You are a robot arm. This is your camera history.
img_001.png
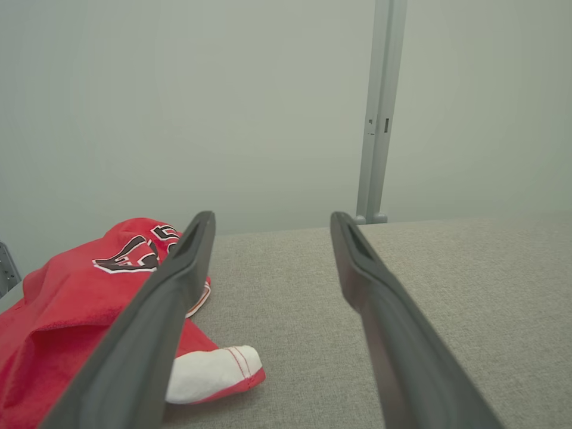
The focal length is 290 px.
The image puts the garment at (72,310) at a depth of 16.6cm.
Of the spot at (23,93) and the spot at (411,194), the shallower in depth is the spot at (23,93).
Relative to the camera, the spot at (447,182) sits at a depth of 83.9cm.
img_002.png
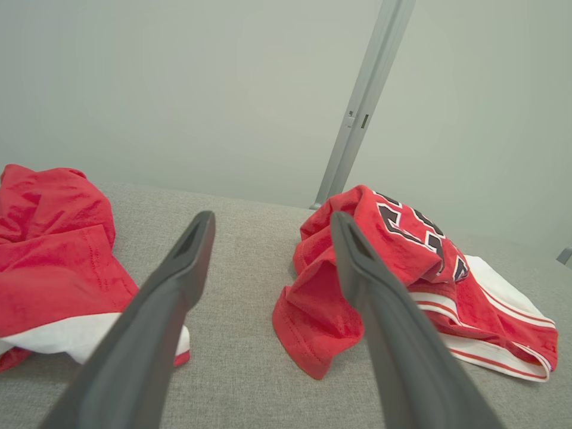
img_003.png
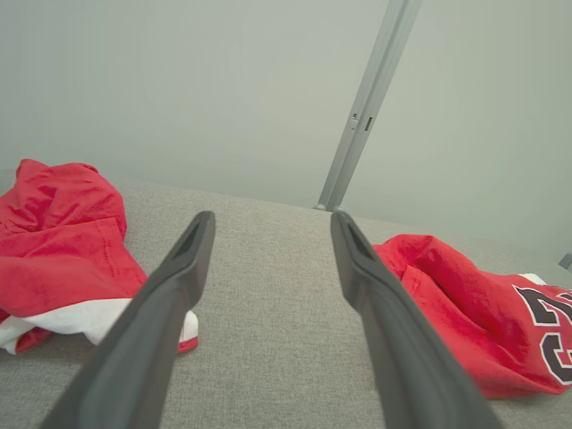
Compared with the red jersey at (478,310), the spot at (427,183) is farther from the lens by 57.8cm.
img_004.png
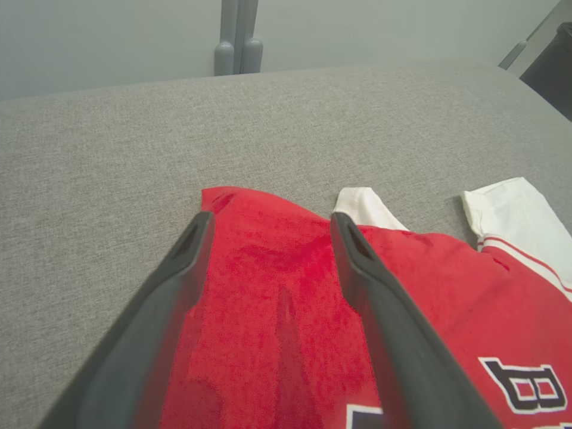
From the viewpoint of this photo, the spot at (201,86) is 29.4cm away.
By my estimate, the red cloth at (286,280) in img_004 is 16.3cm from the camera.
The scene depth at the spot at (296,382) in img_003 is 22.1cm.
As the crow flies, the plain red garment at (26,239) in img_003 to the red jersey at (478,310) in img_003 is 40.8cm.
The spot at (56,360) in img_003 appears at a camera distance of 18.1cm.
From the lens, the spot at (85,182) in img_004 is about 19.5cm away.
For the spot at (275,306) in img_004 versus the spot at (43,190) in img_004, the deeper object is the spot at (43,190) in img_004.
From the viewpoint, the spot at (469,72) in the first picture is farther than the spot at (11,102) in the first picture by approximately 14.8cm.
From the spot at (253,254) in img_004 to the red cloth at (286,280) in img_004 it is 2.4cm.
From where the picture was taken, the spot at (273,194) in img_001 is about 76.4cm away.
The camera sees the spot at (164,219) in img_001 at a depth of 74.0cm.
